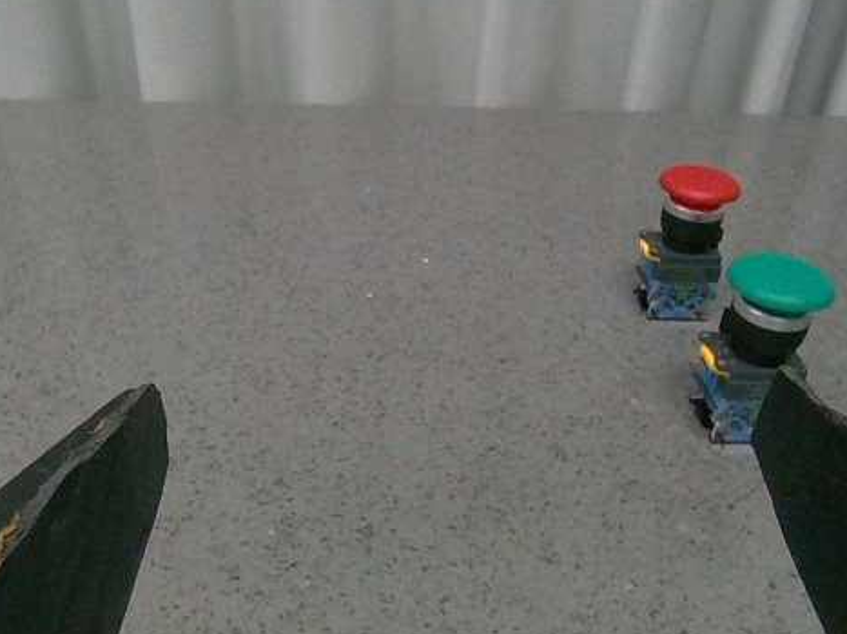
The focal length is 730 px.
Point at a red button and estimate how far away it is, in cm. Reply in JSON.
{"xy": [697, 185], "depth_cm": 35.0}
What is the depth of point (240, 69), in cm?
68.8
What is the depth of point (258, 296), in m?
0.397
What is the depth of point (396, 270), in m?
0.423
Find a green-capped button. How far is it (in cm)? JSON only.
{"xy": [786, 285], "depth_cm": 27.5}
